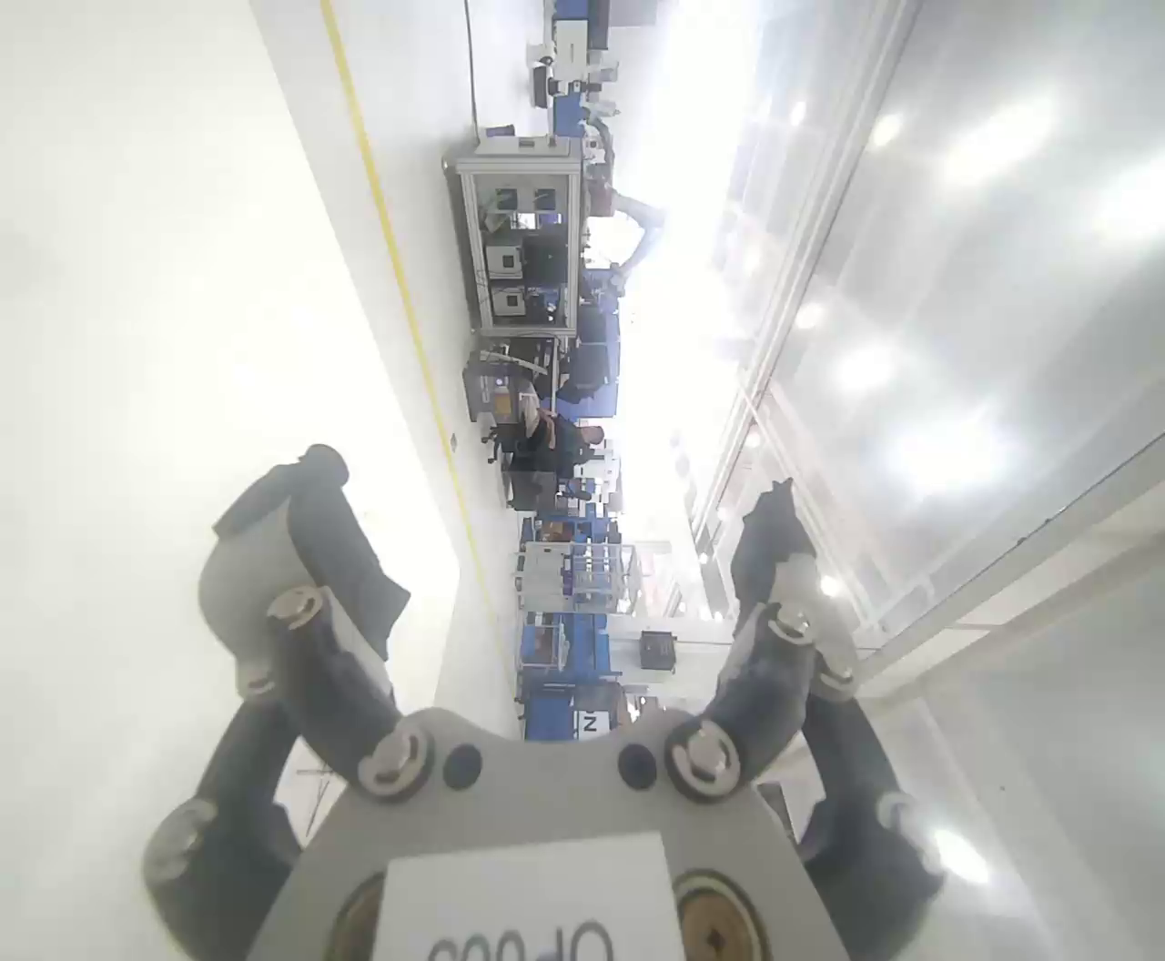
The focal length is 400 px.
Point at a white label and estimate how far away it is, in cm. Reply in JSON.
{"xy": [596, 899], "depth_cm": 5.4}
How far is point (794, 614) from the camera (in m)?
0.09
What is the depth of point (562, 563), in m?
5.63
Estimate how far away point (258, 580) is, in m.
0.09
